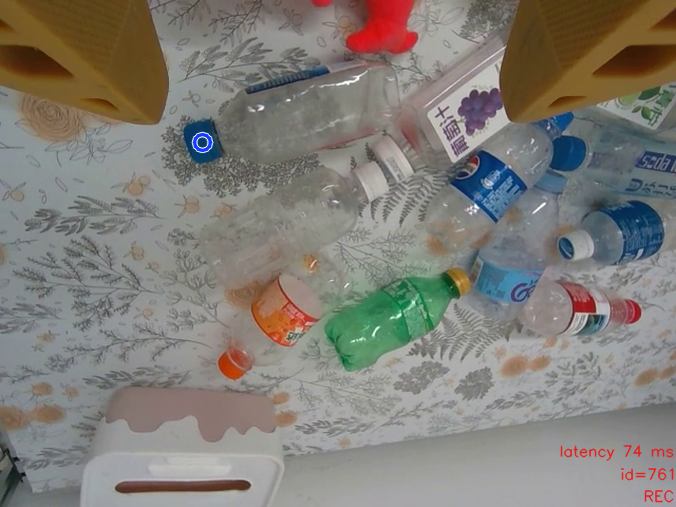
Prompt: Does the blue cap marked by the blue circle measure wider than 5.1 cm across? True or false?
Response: false

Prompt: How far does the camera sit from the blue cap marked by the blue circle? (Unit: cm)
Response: 30.3 cm, roughly.

